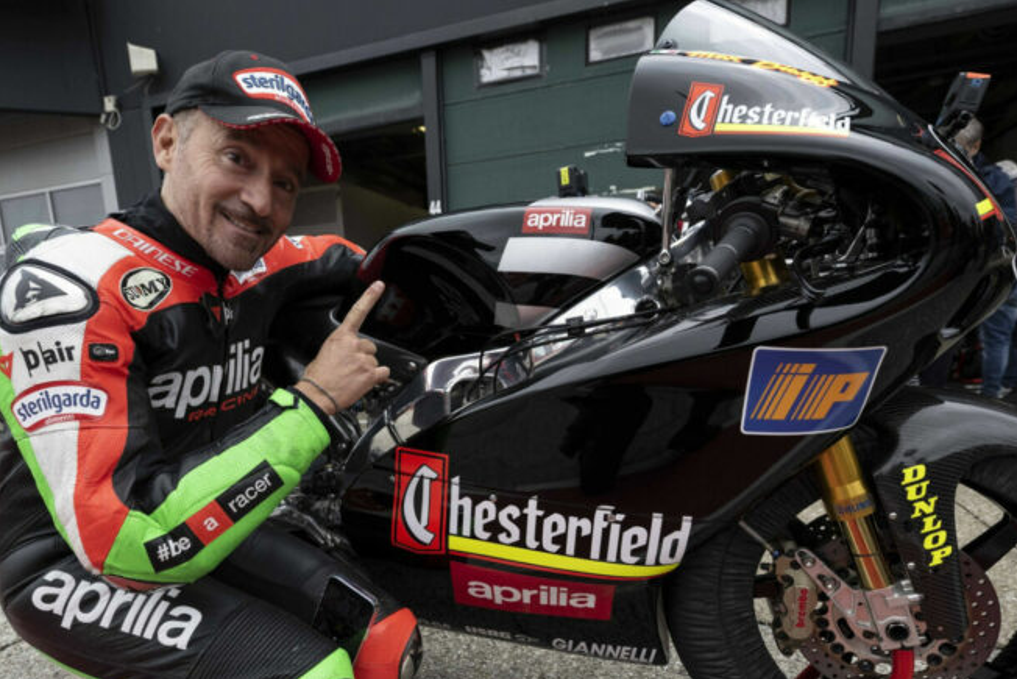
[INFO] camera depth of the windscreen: 0.995 metres
